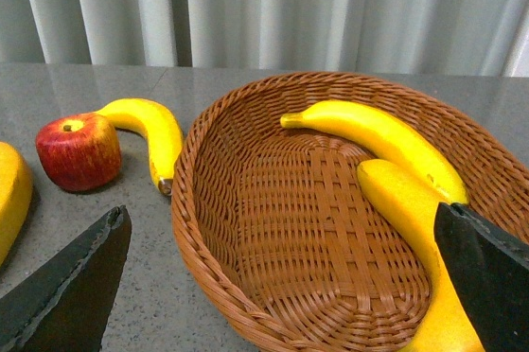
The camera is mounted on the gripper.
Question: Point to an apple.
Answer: (80, 151)

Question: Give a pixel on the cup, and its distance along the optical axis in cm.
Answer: I don't see the cup anywhere in the frame.

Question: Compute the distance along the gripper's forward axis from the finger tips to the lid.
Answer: I can't spot any lid.

